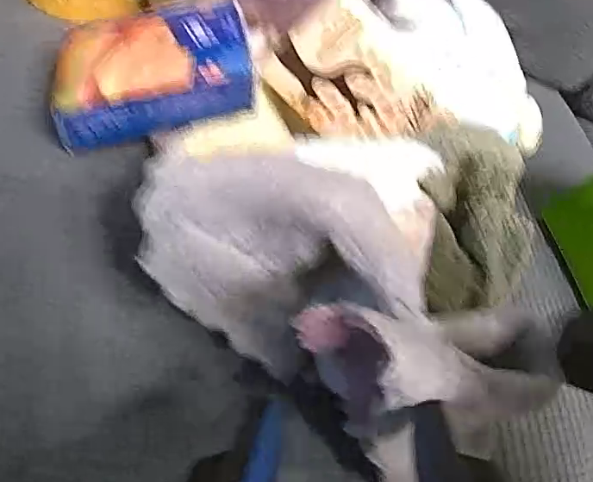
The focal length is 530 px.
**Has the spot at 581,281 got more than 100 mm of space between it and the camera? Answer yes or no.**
Yes

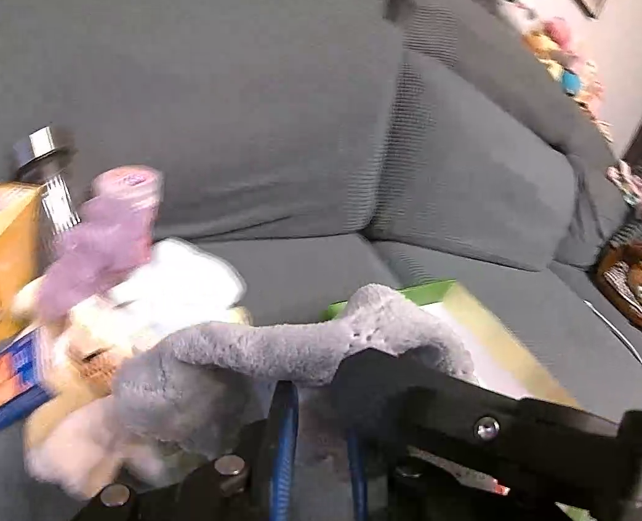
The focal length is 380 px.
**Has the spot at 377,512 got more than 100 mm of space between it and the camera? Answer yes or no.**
No

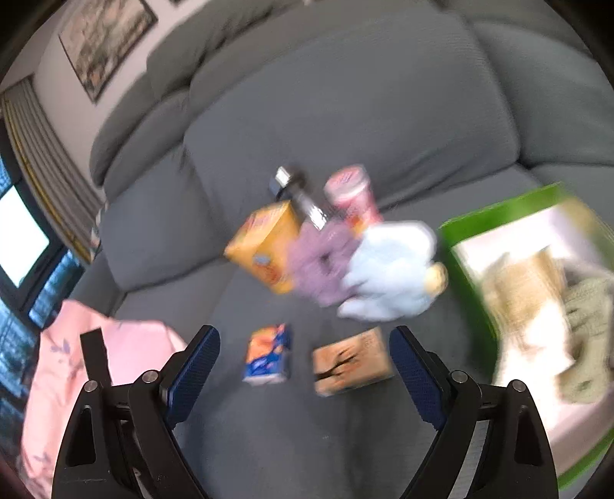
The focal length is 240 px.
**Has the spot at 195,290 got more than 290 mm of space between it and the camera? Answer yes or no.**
Yes

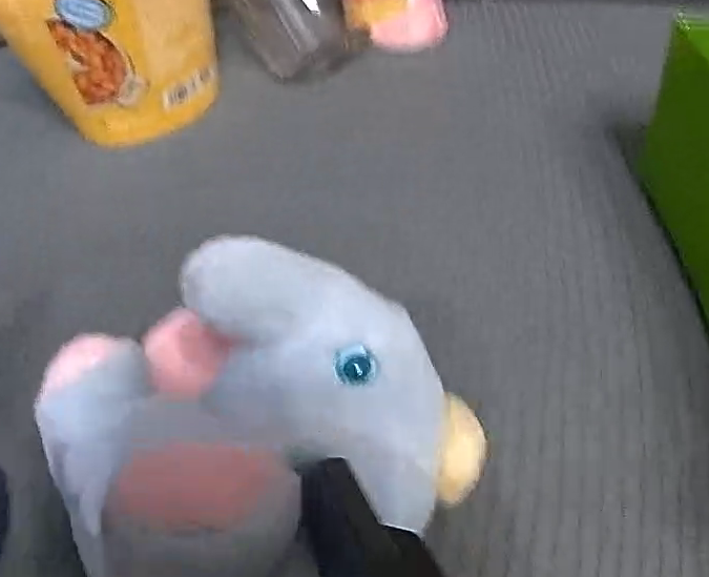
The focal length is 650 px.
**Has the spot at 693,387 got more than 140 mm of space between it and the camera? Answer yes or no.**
Yes

